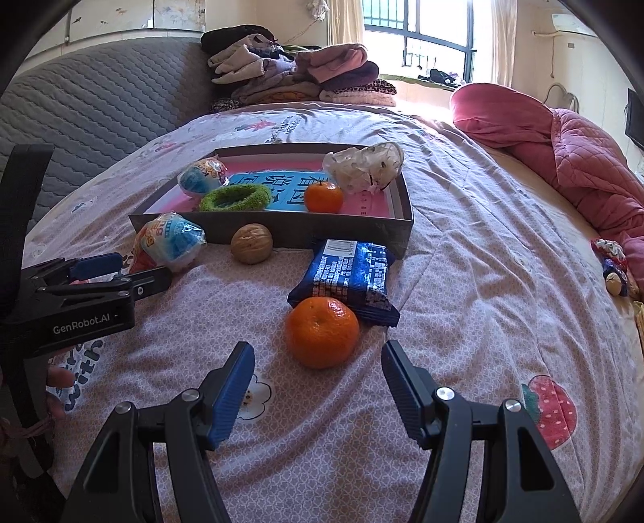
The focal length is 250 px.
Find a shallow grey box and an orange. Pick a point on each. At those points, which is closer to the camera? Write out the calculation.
Shallow grey box: at (298, 229), depth ≈ 19.6 cm
Orange: at (323, 329), depth ≈ 12.1 cm
Depths: 12.1 < 19.6
Answer: orange
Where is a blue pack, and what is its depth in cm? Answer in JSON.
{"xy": [345, 271], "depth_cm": 15.5}
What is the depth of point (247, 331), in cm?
14.9
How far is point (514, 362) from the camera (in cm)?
12.1
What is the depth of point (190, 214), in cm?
20.1
